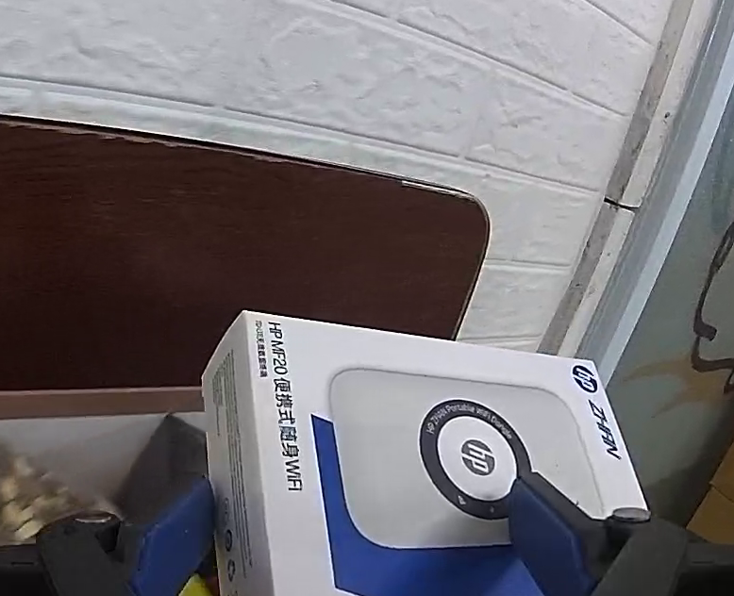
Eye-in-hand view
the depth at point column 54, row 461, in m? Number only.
0.287
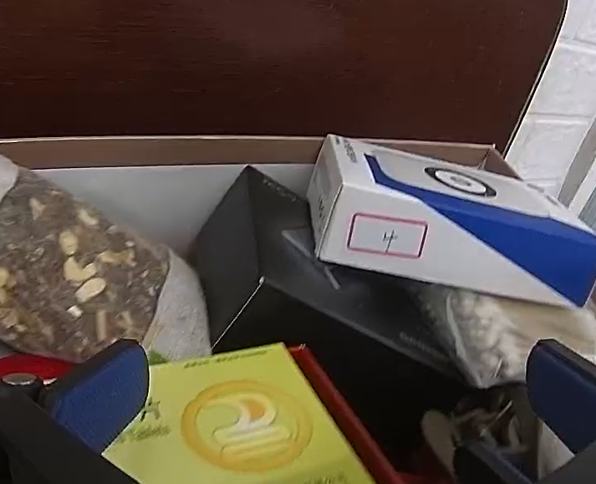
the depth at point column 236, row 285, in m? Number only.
0.209
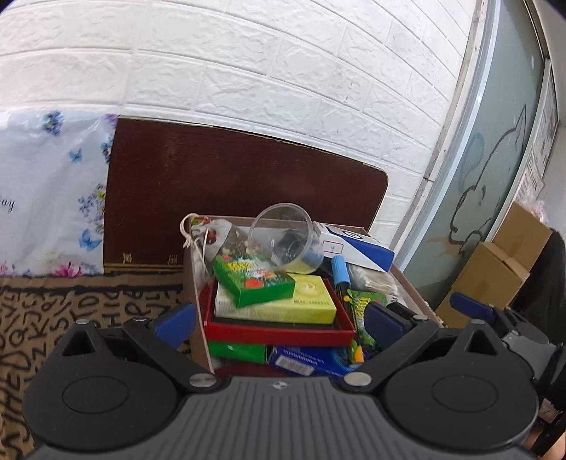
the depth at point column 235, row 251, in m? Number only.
0.301
